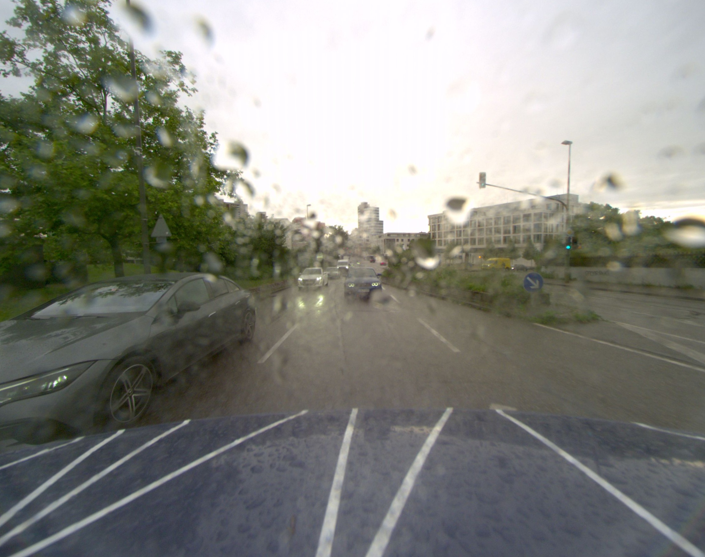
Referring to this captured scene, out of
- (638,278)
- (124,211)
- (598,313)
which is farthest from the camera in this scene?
(638,278)

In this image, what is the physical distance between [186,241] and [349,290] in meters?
8.18

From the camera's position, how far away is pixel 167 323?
3596 millimetres

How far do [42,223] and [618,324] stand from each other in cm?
1824

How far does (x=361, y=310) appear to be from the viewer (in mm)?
10050

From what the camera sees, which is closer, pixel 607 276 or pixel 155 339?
pixel 155 339

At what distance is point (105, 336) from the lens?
3000 millimetres

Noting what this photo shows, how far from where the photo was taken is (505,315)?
7.70 m

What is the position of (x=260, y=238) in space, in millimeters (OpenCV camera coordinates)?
(-7766, -3454, 23730)

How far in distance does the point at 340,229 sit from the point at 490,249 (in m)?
34.4

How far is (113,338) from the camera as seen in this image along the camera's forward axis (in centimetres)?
300

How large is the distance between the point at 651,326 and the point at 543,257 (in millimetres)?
25484

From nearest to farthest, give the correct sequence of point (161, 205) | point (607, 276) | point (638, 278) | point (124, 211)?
point (161, 205)
point (124, 211)
point (638, 278)
point (607, 276)

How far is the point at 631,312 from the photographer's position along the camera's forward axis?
8.62 m

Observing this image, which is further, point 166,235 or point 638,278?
point 638,278

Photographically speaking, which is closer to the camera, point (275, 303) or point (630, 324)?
point (630, 324)

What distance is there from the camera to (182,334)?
3729mm

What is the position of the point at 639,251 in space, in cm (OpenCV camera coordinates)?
(1834, -175, 1761)

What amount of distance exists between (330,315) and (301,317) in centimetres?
95

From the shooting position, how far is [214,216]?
467 inches

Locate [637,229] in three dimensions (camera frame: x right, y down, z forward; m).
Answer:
(43.03, -7.41, 41.56)

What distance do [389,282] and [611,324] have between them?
14.9m

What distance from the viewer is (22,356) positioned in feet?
8.48
